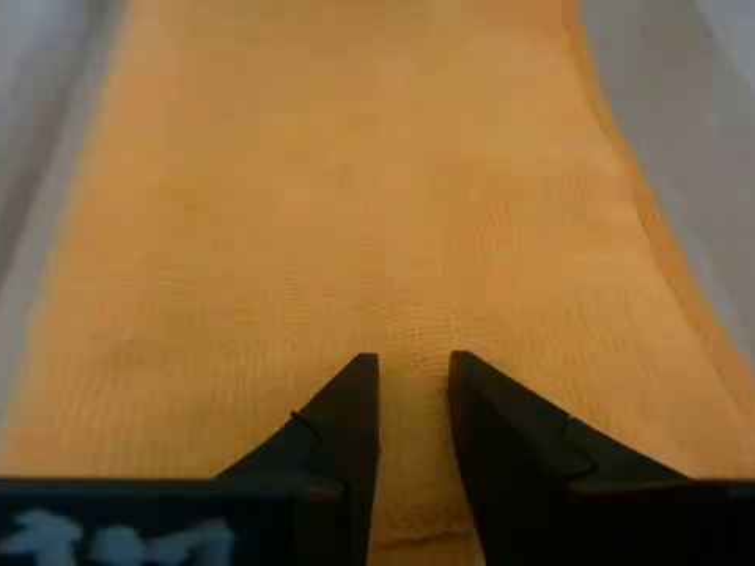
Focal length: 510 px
How far must I translate sideways so my jaws align with the orange towel at [362, 189] in centimetres? Round it.
left: 1cm

Give me the range from the camera to the orange towel at [362, 189].
A. 15cm
B. 9cm
A

